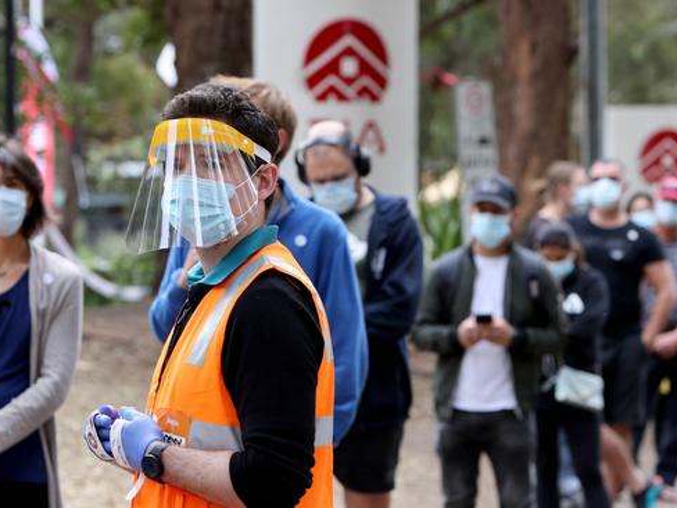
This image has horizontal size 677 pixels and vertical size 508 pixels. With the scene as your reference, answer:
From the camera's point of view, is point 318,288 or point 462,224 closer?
point 318,288

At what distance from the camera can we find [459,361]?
7432mm

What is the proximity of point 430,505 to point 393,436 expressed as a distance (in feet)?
13.4

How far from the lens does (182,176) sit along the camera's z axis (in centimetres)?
336

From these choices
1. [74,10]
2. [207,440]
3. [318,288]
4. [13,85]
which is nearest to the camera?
[207,440]

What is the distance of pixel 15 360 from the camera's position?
542 cm

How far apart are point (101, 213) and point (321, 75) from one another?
3981 cm

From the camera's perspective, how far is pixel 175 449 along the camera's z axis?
326cm

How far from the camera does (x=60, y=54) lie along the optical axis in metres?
26.7

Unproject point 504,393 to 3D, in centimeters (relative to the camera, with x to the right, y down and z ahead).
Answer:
(75, 63, 734)

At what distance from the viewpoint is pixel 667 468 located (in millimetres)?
10491

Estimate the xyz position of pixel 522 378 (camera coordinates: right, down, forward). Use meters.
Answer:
(0.84, 0.57, 7.37)

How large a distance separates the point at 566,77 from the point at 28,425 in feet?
44.6

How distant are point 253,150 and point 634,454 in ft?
24.4

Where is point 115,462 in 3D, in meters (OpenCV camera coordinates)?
(-0.48, 0.45, 3.43)

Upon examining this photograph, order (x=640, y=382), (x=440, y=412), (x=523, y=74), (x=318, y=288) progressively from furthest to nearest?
(x=523, y=74)
(x=640, y=382)
(x=440, y=412)
(x=318, y=288)

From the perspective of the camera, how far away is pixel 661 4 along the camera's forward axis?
147 feet

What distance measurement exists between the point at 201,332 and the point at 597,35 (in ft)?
43.9

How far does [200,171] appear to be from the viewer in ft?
11.0

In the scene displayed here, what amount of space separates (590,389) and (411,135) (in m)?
3.32

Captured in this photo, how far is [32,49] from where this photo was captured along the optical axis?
16.9 metres

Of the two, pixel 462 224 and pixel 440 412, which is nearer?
pixel 440 412

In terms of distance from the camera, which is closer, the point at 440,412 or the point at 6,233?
the point at 6,233
